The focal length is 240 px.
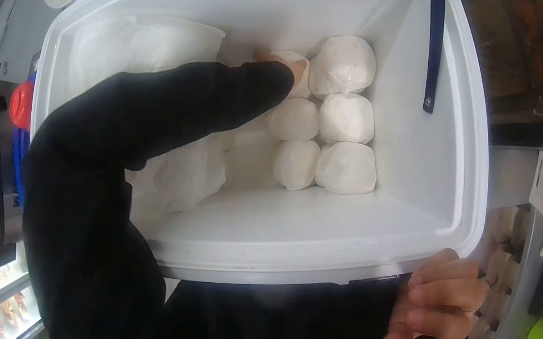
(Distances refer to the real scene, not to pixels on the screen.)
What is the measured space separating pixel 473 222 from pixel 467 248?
0.93 inches

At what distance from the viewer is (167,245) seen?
0.188 metres

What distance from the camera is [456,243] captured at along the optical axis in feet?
0.494

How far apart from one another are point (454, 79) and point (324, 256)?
19.3cm

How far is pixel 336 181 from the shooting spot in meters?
0.330

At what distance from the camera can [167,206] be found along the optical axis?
26.1 centimetres

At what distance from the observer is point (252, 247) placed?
18.3 centimetres

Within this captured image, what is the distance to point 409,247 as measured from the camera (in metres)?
0.160

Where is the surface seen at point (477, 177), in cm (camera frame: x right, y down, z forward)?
(17.1, 0.4, 14.7)

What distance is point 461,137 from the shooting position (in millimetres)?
160

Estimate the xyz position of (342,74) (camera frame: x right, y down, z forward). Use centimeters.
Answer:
(9.8, -13.5, 31.0)

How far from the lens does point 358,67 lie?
11.90 inches

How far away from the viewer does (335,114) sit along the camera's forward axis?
13.44 inches

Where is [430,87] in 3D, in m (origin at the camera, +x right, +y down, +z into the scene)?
(0.151, -0.082, 0.186)

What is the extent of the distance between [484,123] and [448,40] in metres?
0.084

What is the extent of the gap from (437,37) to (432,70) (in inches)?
1.37

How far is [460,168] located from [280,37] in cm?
31.4
